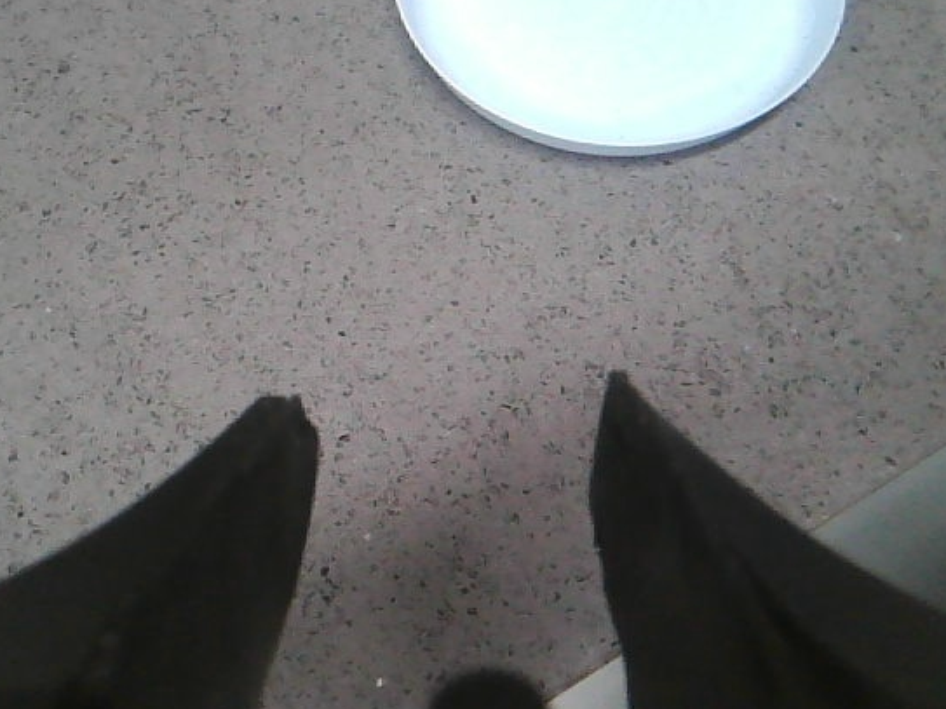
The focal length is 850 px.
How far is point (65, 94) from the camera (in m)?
0.353
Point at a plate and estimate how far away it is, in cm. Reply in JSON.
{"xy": [610, 18], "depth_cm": 36.1}
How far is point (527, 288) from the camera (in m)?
0.308
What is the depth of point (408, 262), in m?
0.314
